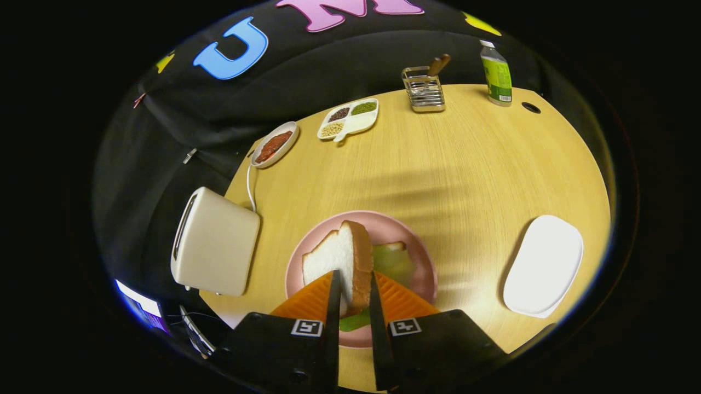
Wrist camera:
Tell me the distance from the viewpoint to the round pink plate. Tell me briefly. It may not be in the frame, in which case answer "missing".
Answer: 7.1 inches.
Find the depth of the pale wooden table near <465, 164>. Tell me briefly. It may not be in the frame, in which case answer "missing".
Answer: Roughly 9.0 inches.
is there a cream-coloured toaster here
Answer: Yes
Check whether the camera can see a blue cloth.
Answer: No
